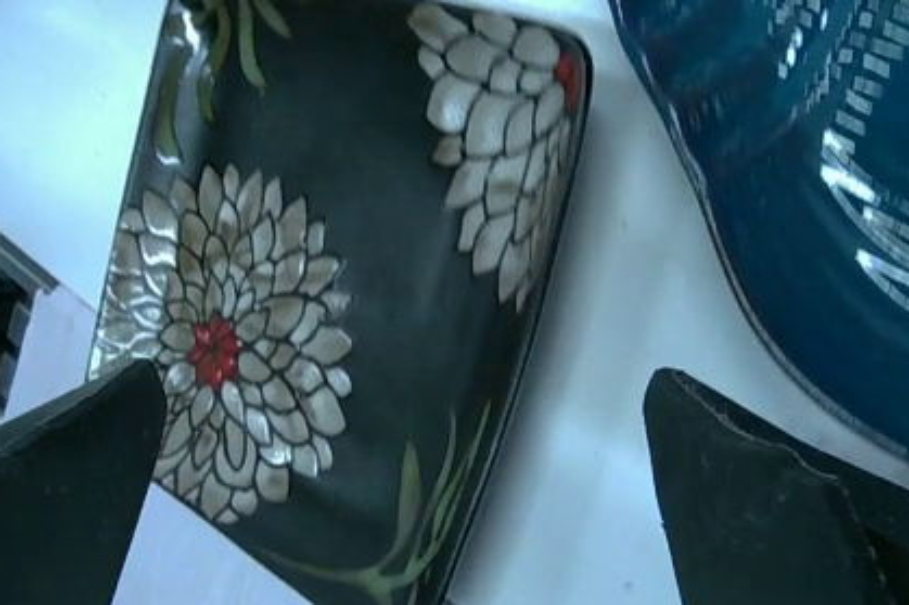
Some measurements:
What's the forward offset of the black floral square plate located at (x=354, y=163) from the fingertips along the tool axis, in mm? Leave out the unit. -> 131
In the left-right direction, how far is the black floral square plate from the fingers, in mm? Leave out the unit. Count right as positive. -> -23
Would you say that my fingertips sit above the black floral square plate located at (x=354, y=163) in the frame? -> no
